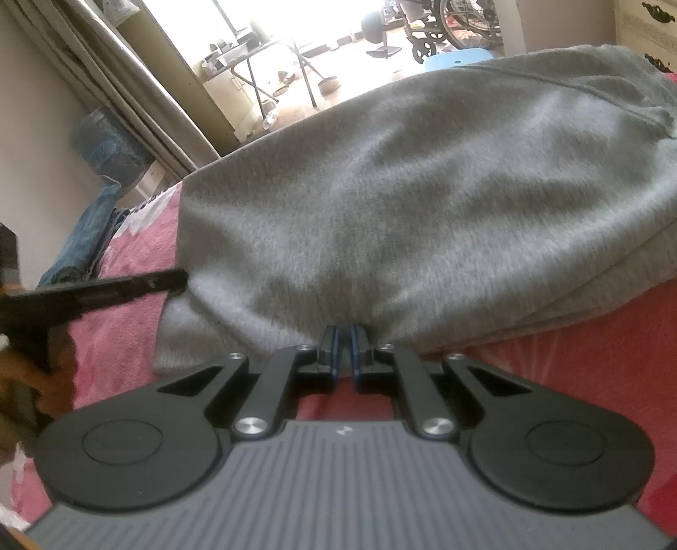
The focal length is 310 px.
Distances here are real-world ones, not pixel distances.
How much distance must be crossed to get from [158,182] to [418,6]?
1.530 m

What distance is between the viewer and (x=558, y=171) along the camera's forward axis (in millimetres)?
109

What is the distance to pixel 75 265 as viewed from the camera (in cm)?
36.7

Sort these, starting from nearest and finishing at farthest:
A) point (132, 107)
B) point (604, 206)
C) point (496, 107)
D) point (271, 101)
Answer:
1. point (604, 206)
2. point (496, 107)
3. point (132, 107)
4. point (271, 101)

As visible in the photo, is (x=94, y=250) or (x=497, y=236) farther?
(x=94, y=250)

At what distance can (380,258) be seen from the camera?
132 mm

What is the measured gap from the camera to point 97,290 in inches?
6.78

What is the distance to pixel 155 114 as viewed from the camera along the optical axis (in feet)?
3.299

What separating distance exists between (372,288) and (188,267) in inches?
5.47

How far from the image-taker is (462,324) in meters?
0.104

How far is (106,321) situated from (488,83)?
17.08 inches

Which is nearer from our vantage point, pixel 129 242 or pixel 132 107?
pixel 129 242

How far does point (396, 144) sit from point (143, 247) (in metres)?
0.340

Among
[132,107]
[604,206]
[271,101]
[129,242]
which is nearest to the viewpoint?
[604,206]

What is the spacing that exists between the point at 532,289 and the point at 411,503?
0.087 metres

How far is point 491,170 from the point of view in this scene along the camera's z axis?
4.86 inches

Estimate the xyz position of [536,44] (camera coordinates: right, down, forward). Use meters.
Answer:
(0.708, -0.814, 0.752)

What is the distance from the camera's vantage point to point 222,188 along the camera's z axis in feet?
0.652

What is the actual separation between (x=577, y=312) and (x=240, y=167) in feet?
0.681

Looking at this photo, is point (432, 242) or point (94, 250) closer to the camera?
point (432, 242)

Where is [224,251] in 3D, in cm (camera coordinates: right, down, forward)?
(-7.2, -0.9, 17.9)

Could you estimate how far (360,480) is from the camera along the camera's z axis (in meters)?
0.040

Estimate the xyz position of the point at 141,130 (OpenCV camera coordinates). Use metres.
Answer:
(-0.850, -0.569, 1.013)
